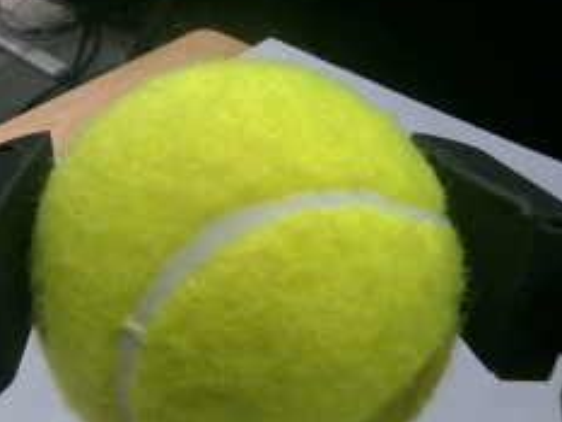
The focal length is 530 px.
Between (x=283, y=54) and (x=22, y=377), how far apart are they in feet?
1.483

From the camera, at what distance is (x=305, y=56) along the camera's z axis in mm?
612

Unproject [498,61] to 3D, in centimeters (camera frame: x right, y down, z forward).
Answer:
(45.6, -32.0, 120.6)

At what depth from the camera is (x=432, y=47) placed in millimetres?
1290

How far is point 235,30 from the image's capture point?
1628mm

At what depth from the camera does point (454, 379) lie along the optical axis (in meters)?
0.340

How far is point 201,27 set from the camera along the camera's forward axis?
5.195ft

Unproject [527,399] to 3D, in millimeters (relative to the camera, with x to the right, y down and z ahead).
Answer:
(146, 114, 341)

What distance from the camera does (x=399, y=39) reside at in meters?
1.343

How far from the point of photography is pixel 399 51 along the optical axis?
1.359 m

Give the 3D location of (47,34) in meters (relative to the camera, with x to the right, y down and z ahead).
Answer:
(-0.908, -0.690, 1.925)

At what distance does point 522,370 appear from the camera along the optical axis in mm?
93

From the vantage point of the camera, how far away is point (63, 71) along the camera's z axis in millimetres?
1717

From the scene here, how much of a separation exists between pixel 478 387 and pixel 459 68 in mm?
1070
